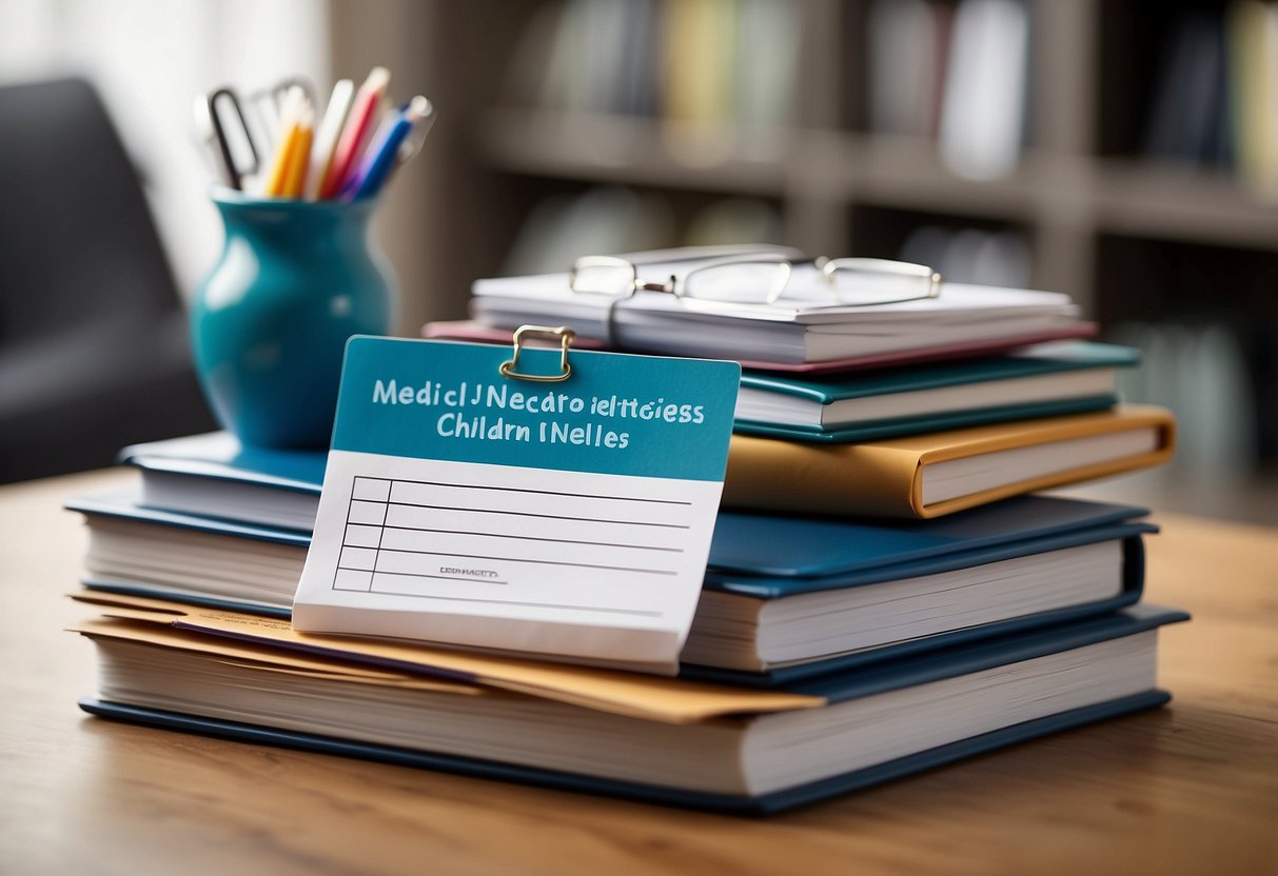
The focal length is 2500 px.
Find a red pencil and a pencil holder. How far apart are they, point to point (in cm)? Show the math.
Red pencil: pixel (355, 132), depth ≈ 92.5 cm
Pencil holder: pixel (286, 313), depth ≈ 92.8 cm
Offset across the image ≈ 7.2 cm
Depth offset = 92.8 − 92.5 = 0.3 cm
Straight-line distance = √(offset across the image² + depth offset²) = √(7.2² + 0.3²) = 7.2 cm
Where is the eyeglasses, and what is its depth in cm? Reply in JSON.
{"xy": [764, 280], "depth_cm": 90.7}
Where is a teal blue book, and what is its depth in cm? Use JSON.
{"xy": [655, 751], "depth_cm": 76.3}
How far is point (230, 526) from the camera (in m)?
0.848
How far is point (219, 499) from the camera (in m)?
0.865
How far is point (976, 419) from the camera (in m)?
0.861
